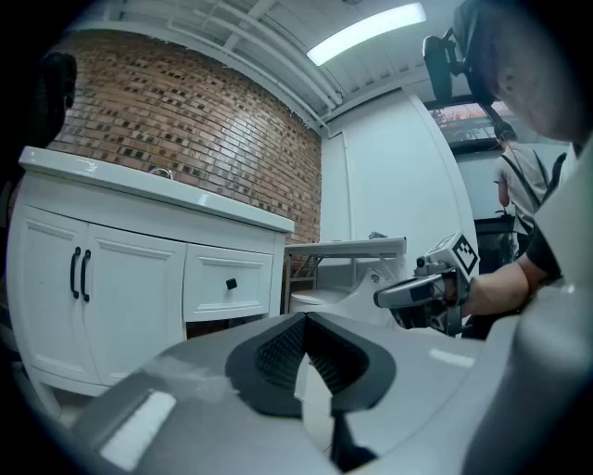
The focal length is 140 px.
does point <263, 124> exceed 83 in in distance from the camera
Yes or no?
No
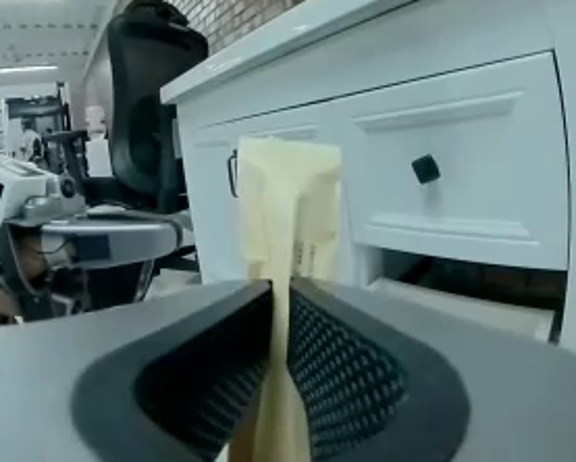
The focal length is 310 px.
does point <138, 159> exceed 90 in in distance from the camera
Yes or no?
No
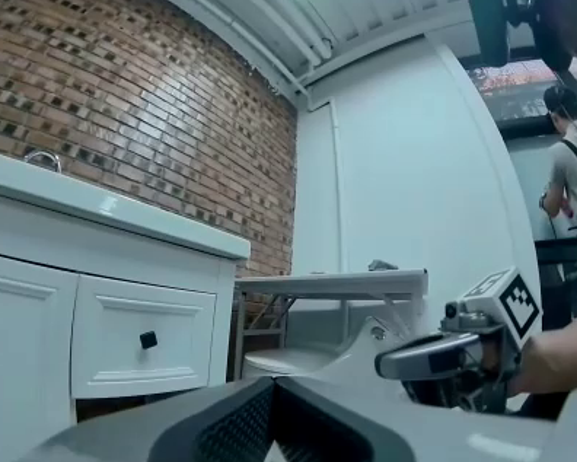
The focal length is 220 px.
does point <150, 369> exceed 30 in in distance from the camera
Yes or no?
No
